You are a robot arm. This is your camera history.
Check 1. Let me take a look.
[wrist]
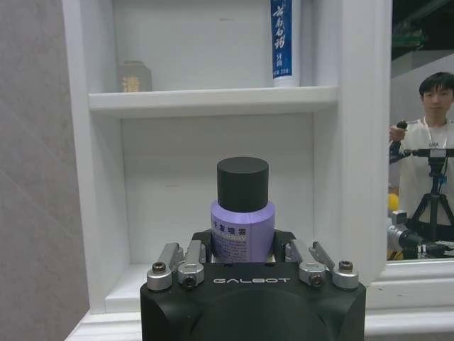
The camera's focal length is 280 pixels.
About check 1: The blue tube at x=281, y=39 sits thirty-two centimetres from the camera.
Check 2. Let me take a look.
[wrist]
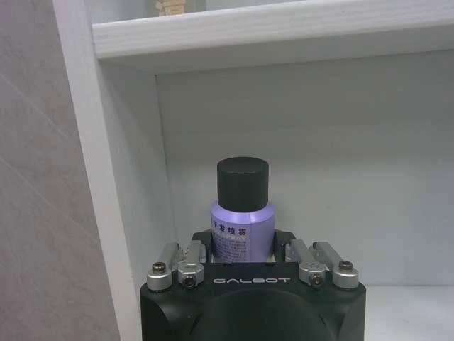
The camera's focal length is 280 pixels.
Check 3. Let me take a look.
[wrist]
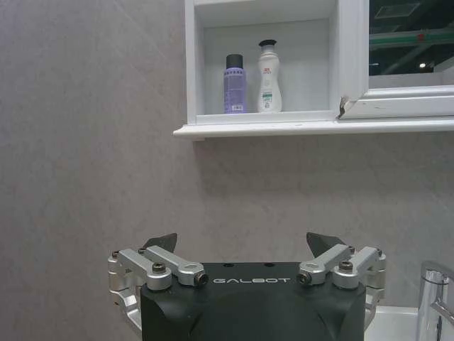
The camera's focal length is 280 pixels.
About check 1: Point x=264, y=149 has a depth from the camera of thirty-nine centimetres.
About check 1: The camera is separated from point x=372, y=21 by twenty-seven centimetres.
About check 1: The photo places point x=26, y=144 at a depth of thirty-nine centimetres.
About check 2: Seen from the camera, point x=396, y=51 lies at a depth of twenty-one centimetres.
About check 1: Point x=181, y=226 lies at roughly forty centimetres from the camera.
